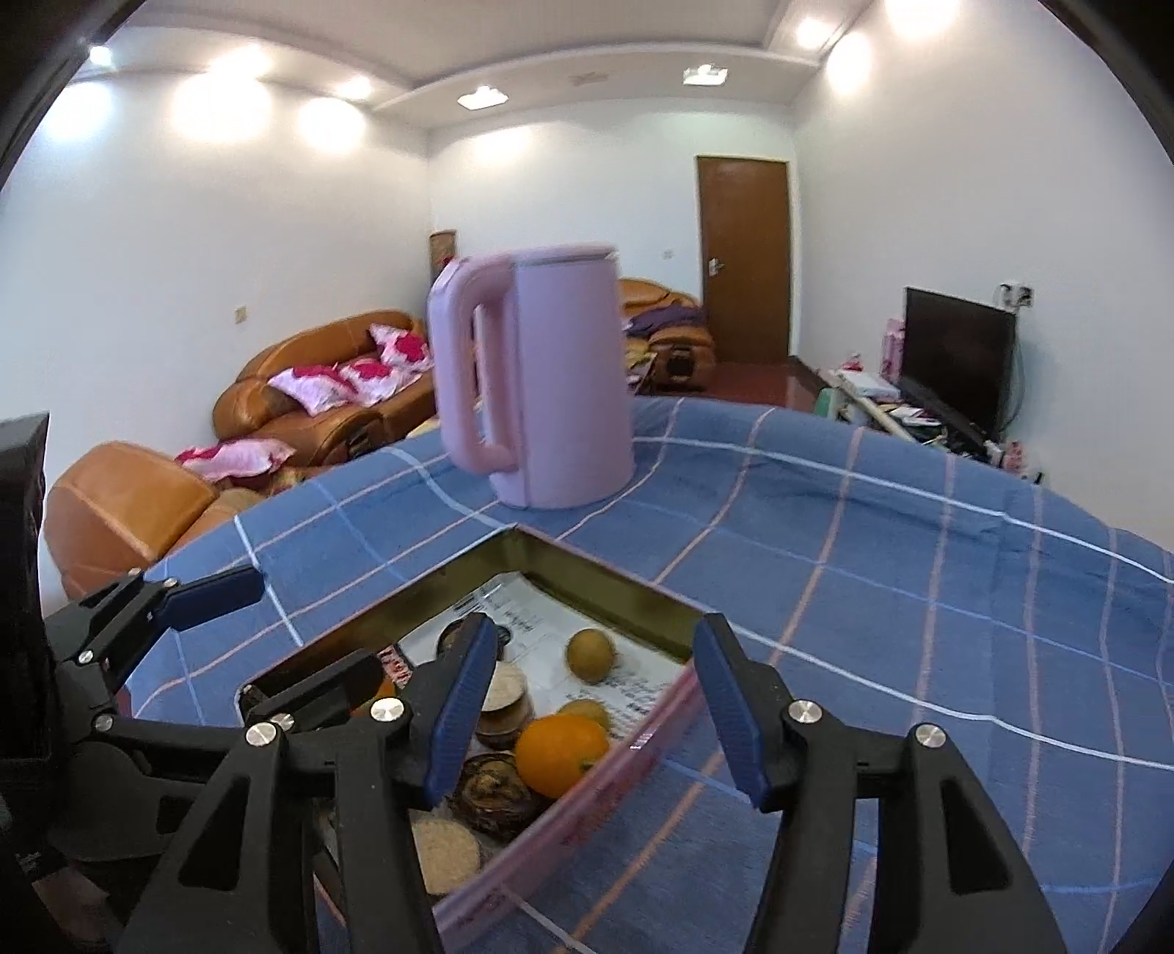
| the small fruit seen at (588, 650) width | 1.0 inches |
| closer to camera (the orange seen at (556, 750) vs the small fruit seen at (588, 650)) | the orange |
